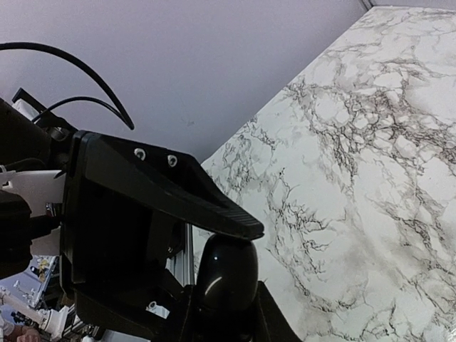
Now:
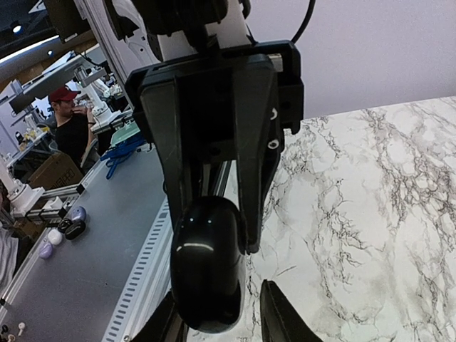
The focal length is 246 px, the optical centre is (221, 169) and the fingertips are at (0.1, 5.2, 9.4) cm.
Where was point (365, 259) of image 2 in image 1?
[331, 237]
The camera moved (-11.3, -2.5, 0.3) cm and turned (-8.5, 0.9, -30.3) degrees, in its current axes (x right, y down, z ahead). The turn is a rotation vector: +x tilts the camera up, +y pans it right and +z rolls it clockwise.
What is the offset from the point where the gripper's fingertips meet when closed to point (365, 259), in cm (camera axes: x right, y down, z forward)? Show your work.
Match in image 1: (331, 237)
Lens distortion: too large to triangulate
Depth ≈ 26.8 cm
Right of the camera ≈ 18.8 cm
Down from the camera ≈ 11.8 cm
Offset = (right, down, depth) - fingertips = (18.8, 11.8, 26.8) - (0.1, 5.2, 9.4) = (18.7, 6.6, 17.4) cm
Between the fingers? no
